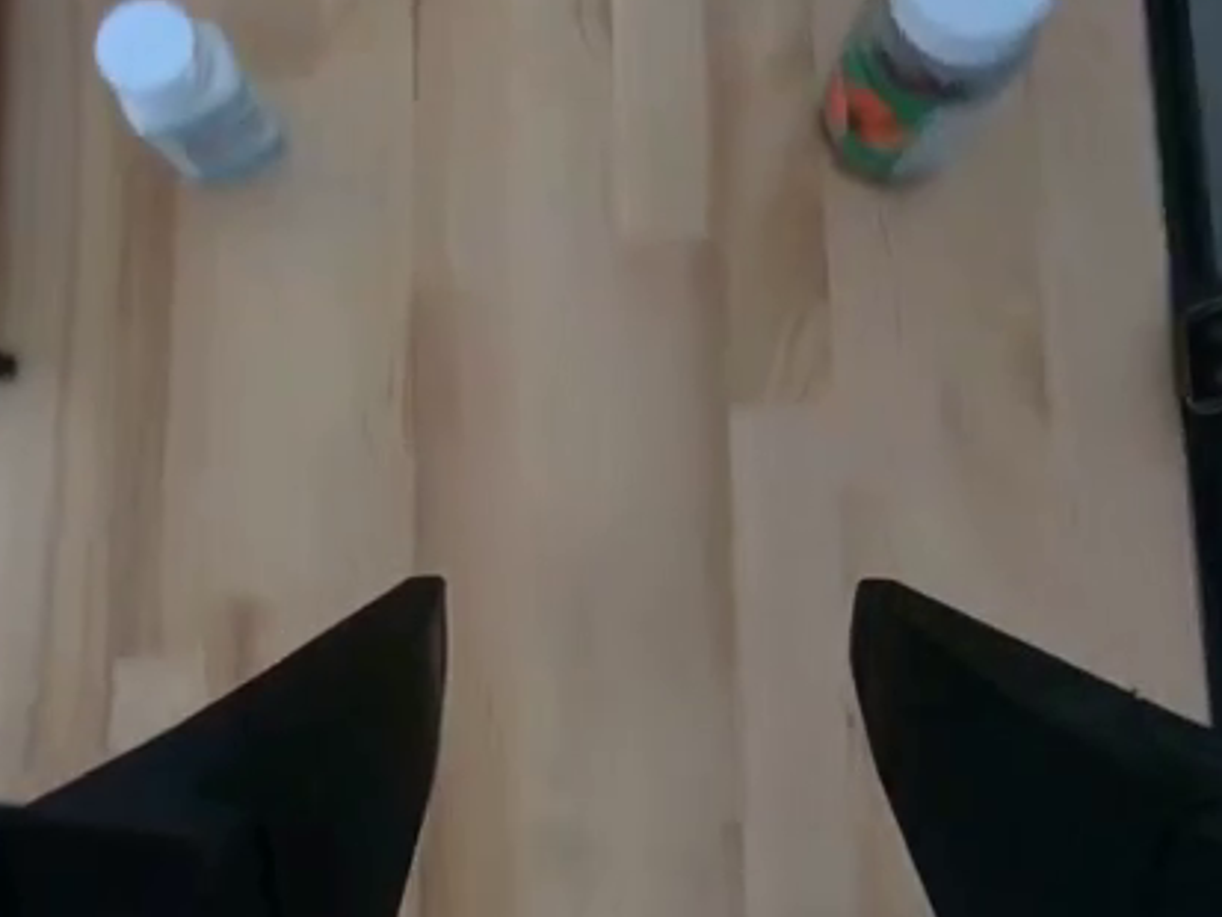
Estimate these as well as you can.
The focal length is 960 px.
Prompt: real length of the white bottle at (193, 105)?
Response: about 8.3 cm

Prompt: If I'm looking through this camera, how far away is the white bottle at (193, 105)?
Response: about 37.5 cm

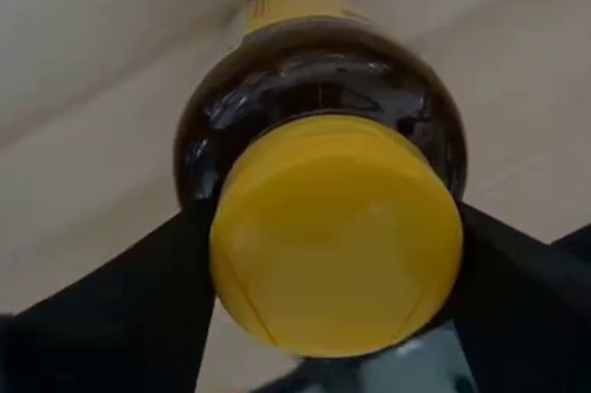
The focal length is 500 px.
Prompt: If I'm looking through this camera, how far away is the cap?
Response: about 8.5 cm

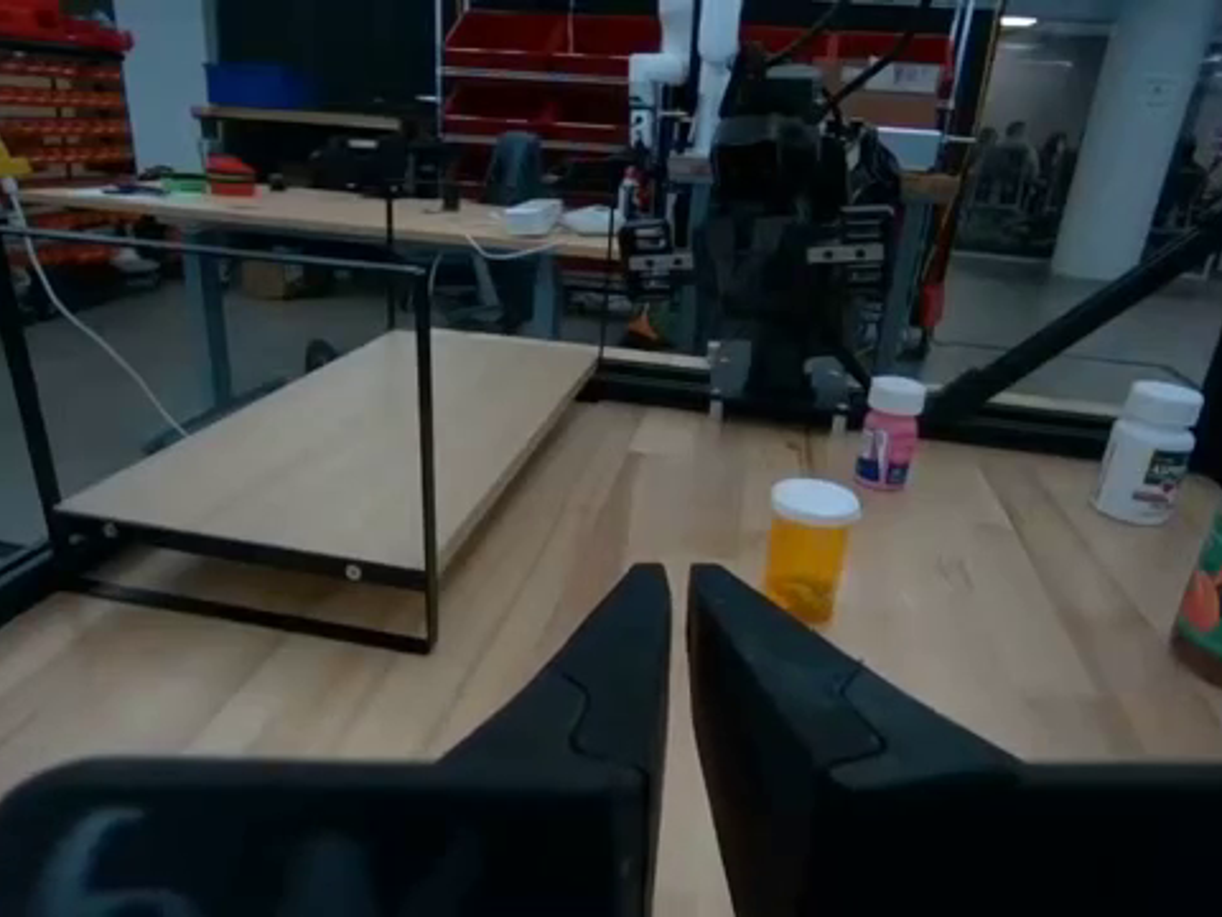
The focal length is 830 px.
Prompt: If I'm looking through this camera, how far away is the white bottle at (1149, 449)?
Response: about 56.6 cm

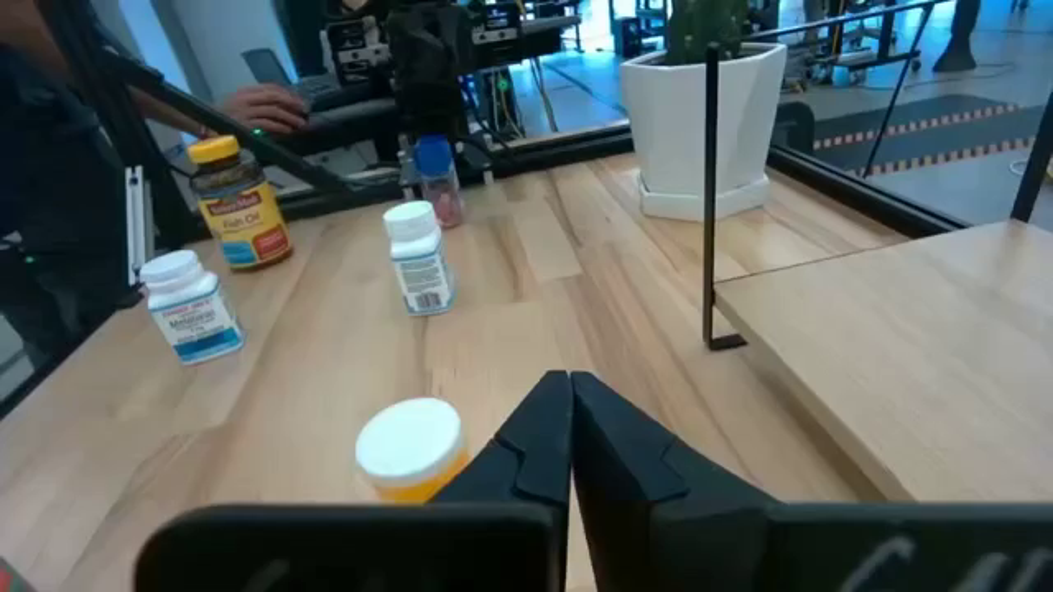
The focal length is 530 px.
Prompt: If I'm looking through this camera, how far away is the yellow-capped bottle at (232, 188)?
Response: about 53.9 cm

